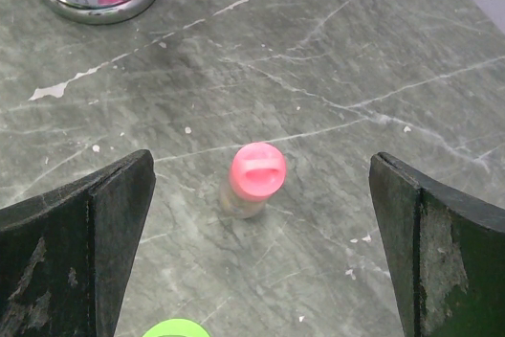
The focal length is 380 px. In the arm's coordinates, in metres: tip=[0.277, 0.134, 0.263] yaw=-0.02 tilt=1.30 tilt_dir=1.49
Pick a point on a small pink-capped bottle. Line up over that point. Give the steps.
Small pink-capped bottle: at (256, 175)
Where the gripper would land: (223, 229)
Error right in the image ~ 0.014 m
Error up in the image ~ 0.024 m
Image right, in the arm's axes = (cos(yaw), sin(yaw)) = (cos(-0.02), sin(-0.02)) = (1.000, -0.020)
Image up, in the arm's axes = (-sin(yaw), cos(yaw)) = (0.020, 1.000)
Move = error right * image right + error up * image up = 0.014 * (1.000, -0.020) + 0.024 * (0.020, 1.000) = (0.014, 0.024) m
Target = tip + move = (0.277, 0.134) + (0.014, 0.024) = (0.291, 0.158) m
Length of the move = sqrt(0.014**2 + 0.024**2) = 0.028 m
Lined up before moving (within 0.02 m)? 0.028 >= 0.02, so no
